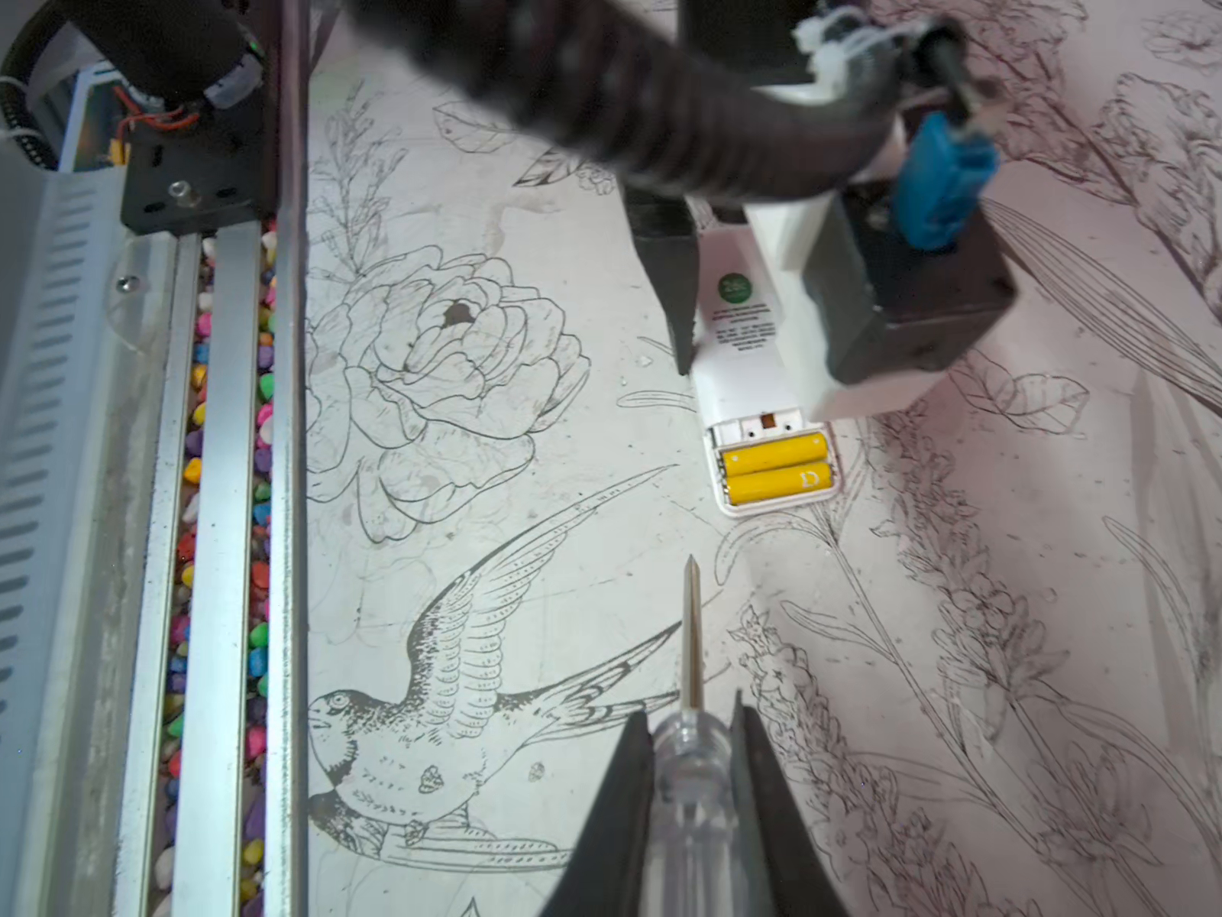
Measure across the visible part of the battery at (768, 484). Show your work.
Physical span ≈ 4.3 cm
Endpoints: (728, 492), (831, 474)
Span in the image = sqrt((831 - 728)^2 + (492 - 474)^2) = 105 px
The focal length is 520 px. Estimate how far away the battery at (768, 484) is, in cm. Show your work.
Distance = focal length * physical span / span in the image = 520 * 4.3 / 105 = 21.3 cm
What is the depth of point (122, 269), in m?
0.259
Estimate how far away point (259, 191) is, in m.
0.268
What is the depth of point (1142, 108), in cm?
30.2
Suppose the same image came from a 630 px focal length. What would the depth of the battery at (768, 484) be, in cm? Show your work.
Distance = focal length * physical span / span in the image = 630 * 4.3 / 105 = 25.8 cm
